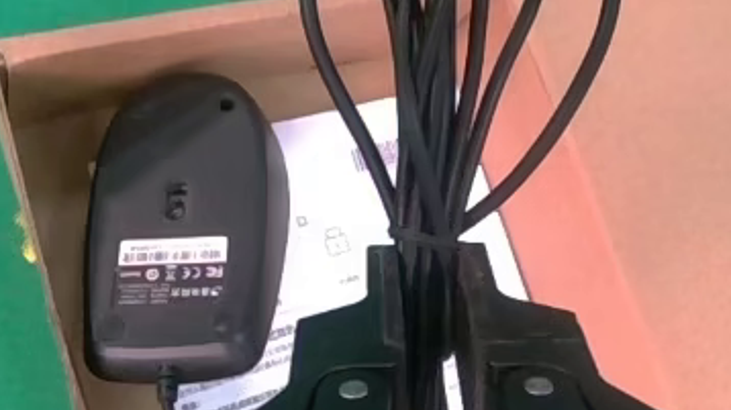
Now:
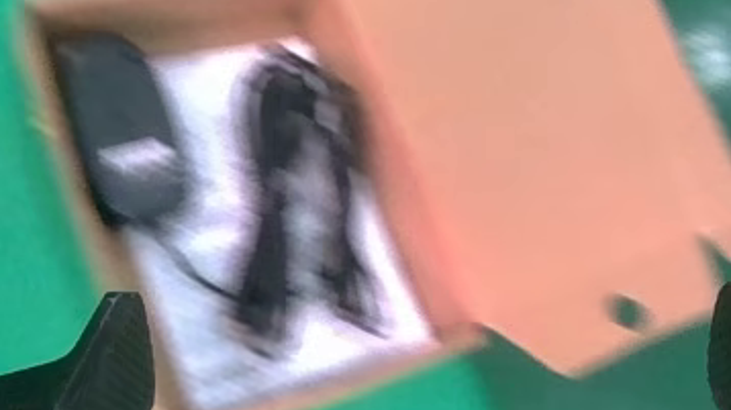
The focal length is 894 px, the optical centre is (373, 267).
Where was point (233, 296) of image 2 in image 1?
out of view
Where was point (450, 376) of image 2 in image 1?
out of view
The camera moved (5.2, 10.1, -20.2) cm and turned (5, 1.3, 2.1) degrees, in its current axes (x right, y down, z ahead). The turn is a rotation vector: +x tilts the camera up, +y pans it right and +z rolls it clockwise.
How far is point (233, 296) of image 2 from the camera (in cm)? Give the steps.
Match in image 1: out of view, so can't triangulate
Estimated depth ≈ 52.6 cm
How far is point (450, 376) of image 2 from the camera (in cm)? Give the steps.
Match in image 1: out of view, so can't triangulate
Estimated depth ≈ 56.5 cm
